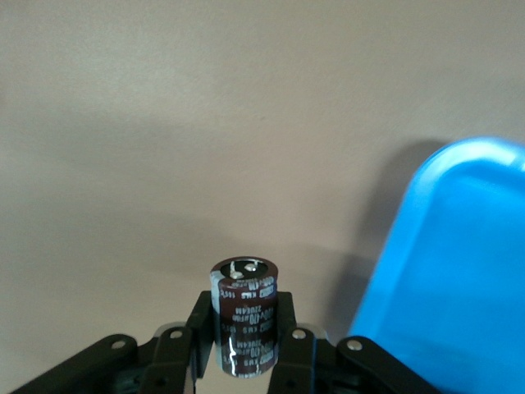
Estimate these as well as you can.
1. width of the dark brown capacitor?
Close to 1.0 inches.
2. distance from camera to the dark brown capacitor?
Close to 5.0 inches.
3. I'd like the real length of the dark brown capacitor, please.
About 2.0 inches.
